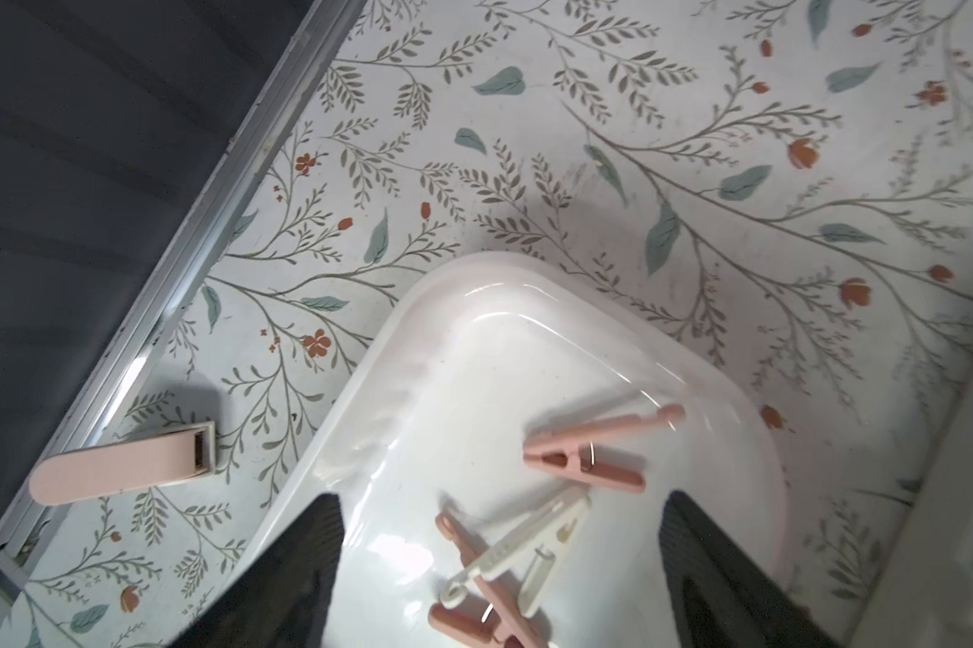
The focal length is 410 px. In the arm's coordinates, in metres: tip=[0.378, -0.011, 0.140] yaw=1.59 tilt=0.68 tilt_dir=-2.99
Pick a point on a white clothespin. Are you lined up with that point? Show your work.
White clothespin: pixel (512, 548)
Spot straight below the gripper: (523, 434)
Error right in the picture: about -0.006 m
Error up in the picture: about -0.047 m
Picture right, in the arm's axes = (cos(yaw), sin(yaw)) = (cos(1.59), sin(1.59)) = (-0.019, 1.000)
Picture up, in the arm's axes = (-sin(yaw), cos(yaw)) = (-1.000, -0.019)
Move = error right * picture right + error up * picture up = -0.006 * (-0.019, 1.000) + (-0.047) * (-1.000, -0.019) = (0.047, -0.005) m
Goal = tip + move = (0.378, -0.011) + (0.047, -0.005) = (0.425, -0.016) m
Distance to move = sqrt(0.047^2 + (-0.005)^2) = 0.047 m
Lined up (within 0.02 m)? 0.047 >= 0.02, so no
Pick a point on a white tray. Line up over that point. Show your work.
White tray: pixel (471, 321)
Spot straight below the gripper: (523, 434)
Error right in the picture: about -0.027 m
Error up in the picture: about 0.055 m
Picture right, in the arm's axes = (cos(yaw), sin(yaw)) = (cos(1.59), sin(1.59)) = (-0.019, 1.000)
Picture up, in the arm's axes = (-sin(yaw), cos(yaw)) = (-1.000, -0.019)
Move = error right * picture right + error up * picture up = -0.027 * (-0.019, 1.000) + 0.055 * (-1.000, -0.019) = (-0.054, -0.028) m
Goal = tip + move = (0.378, -0.011) + (-0.054, -0.028) = (0.324, -0.039) m
Distance to move = sqrt((-0.054)^2 + (-0.028)^2) = 0.061 m
Already lined up (within 0.02 m)? 0.061 >= 0.02, so no
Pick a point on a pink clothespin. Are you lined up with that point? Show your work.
Pink clothespin: pixel (506, 611)
Spot straight below the gripper: (523, 434)
Error right in the picture: about -0.009 m
Error up in the picture: about -0.073 m
Picture right, in the arm's axes = (cos(yaw), sin(yaw)) = (cos(1.59), sin(1.59)) = (-0.019, 1.000)
Picture up, in the arm's axes = (-sin(yaw), cos(yaw)) = (-1.000, -0.019)
Move = error right * picture right + error up * picture up = -0.009 * (-0.019, 1.000) + (-0.073) * (-1.000, -0.019) = (0.073, -0.008) m
Goal = tip + move = (0.378, -0.011) + (0.073, -0.008) = (0.451, -0.019) m
Distance to move = sqrt(0.073^2 + (-0.008)^2) = 0.073 m
Lined up (within 0.02 m)? 0.073 >= 0.02, so no
